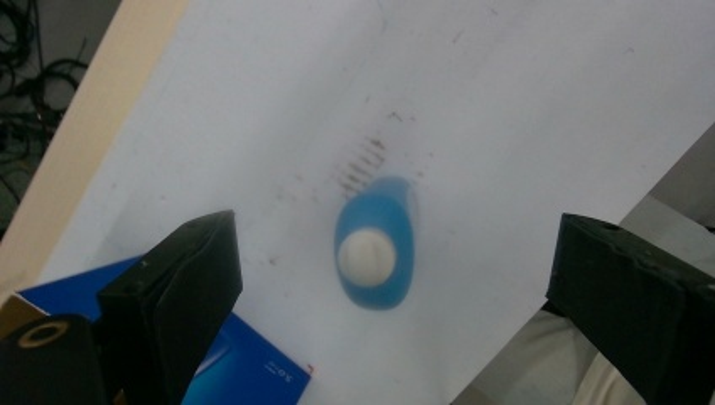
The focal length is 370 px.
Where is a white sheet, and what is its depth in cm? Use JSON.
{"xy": [523, 108], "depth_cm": 35.7}
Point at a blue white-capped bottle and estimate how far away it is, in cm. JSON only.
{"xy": [376, 245], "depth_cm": 20.3}
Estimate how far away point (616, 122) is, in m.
0.34
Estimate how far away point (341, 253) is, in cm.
21.0
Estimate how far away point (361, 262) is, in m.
0.20
